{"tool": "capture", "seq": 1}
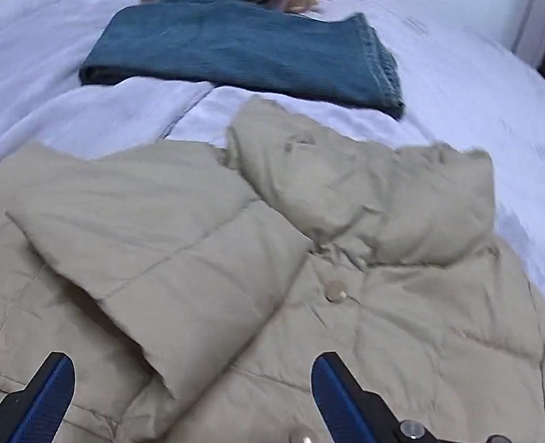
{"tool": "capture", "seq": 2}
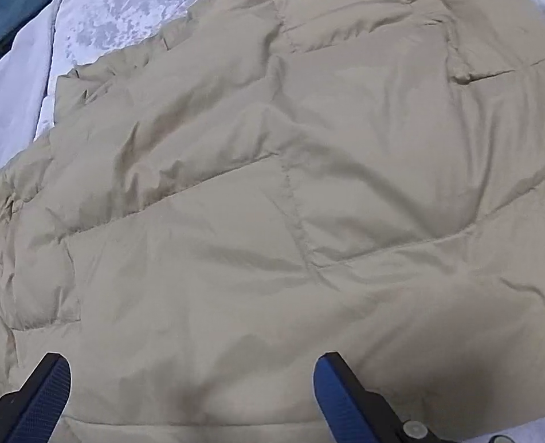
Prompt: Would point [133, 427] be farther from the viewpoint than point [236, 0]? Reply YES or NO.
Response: NO

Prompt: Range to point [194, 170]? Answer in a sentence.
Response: Point [194, 170] has a depth from the camera of 6.9 in.

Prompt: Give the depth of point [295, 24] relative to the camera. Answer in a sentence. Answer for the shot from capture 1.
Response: By my estimate, point [295, 24] is 20.9 in from the camera.

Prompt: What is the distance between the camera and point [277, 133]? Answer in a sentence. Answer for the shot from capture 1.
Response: Along the camera's viewing axis, point [277, 133] is 11.8 in out.

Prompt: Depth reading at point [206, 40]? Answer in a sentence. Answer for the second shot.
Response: The photo places point [206, 40] at a depth of 7.8 in.

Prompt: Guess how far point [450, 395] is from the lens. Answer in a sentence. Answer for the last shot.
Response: From where the picture was taken, point [450, 395] is about 4.7 in away.

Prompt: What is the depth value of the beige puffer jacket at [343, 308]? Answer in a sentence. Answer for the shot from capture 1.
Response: The distance between the lens and the beige puffer jacket at [343, 308] is 9.1 in.

